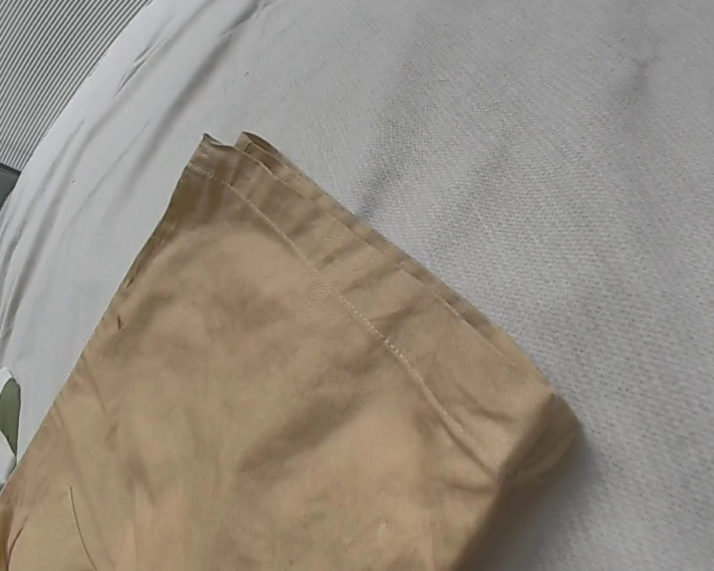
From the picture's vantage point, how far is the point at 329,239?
173 millimetres

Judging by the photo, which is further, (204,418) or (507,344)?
(204,418)

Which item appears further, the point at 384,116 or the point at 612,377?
the point at 384,116

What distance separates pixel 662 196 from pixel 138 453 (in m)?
0.276

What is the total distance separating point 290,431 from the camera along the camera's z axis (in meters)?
0.133

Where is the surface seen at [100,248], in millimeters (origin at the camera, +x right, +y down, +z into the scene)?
(-233, -45, 350)

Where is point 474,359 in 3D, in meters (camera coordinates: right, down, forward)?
(0.031, 0.019, 0.104)

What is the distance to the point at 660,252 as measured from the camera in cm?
11.0

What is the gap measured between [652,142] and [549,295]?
0.226ft

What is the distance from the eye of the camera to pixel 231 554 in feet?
0.406

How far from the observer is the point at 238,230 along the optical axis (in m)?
0.217

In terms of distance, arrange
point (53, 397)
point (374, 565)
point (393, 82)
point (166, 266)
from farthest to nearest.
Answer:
point (53, 397) → point (166, 266) → point (393, 82) → point (374, 565)

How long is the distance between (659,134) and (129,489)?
0.308 metres

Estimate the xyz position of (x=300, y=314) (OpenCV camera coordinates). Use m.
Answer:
(-0.022, 0.011, 0.160)

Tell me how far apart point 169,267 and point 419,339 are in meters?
0.181

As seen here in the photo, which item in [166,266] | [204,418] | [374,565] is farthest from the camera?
[166,266]

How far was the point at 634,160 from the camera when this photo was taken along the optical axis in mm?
126

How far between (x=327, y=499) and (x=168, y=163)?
301 mm

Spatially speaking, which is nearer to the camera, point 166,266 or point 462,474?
point 462,474

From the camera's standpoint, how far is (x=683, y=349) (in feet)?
0.312

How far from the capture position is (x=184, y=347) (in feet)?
0.696

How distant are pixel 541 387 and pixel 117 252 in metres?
0.341

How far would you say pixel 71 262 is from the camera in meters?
0.394
